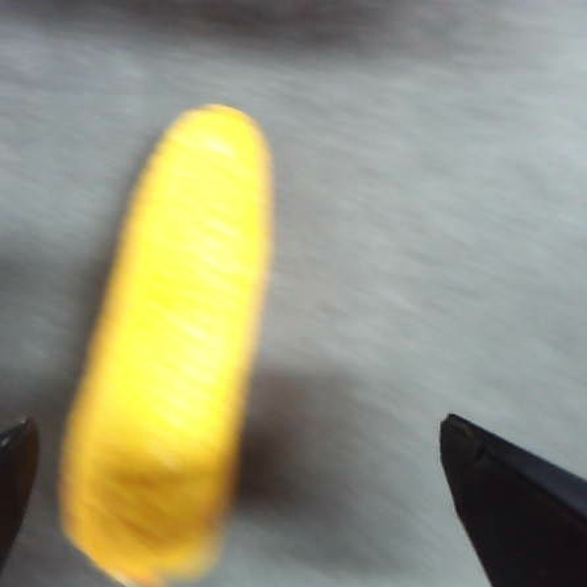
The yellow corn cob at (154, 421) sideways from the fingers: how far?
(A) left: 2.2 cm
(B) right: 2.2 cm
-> A
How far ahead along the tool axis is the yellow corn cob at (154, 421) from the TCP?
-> 1.7 cm
